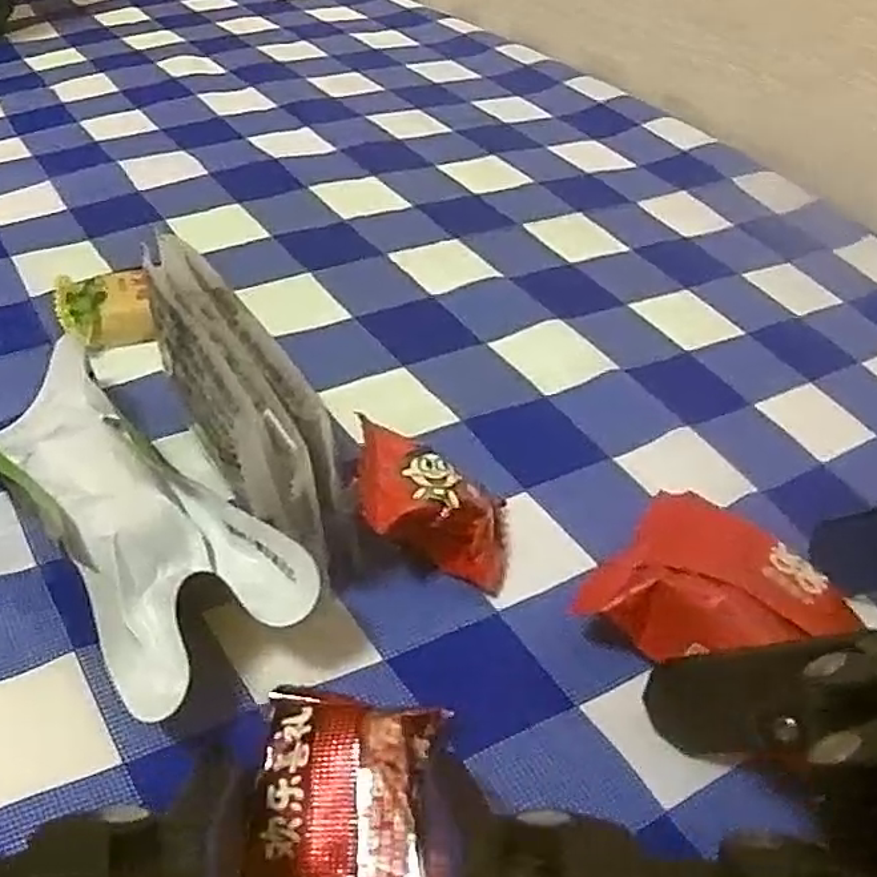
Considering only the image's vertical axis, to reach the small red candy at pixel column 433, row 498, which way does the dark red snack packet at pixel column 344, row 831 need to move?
up
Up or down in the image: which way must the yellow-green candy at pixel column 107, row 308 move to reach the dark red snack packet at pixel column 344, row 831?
down
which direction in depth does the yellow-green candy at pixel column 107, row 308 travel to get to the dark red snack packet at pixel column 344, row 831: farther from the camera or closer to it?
closer
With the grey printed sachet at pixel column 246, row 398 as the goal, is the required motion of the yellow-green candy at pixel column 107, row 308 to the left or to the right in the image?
right
